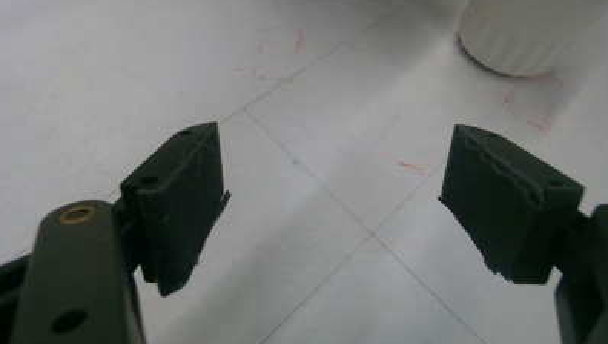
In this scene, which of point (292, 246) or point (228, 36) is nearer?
point (292, 246)

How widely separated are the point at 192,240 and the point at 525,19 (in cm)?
18.6

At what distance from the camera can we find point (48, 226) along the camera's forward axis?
0.231 feet

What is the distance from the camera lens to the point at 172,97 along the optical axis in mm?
179

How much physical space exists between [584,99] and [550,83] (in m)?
0.02

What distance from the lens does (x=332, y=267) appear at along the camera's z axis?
0.14m

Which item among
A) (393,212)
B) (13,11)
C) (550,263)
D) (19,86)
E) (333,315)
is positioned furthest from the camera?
(13,11)

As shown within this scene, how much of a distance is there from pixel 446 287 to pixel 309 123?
101 mm

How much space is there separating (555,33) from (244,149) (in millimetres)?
166

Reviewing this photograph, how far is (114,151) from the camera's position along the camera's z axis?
16.2 cm

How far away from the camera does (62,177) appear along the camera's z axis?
0.503 ft

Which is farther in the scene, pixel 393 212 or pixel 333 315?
pixel 393 212

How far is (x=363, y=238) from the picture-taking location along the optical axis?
147 millimetres

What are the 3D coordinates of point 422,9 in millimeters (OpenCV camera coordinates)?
(81, -109, 224)

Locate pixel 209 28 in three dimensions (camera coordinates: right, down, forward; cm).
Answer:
(-5.8, -8.8, 20.6)

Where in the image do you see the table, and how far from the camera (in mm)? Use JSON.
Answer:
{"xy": [309, 108], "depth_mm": 180}

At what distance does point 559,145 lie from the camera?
6.91 inches

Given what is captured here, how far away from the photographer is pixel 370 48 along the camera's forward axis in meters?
0.20
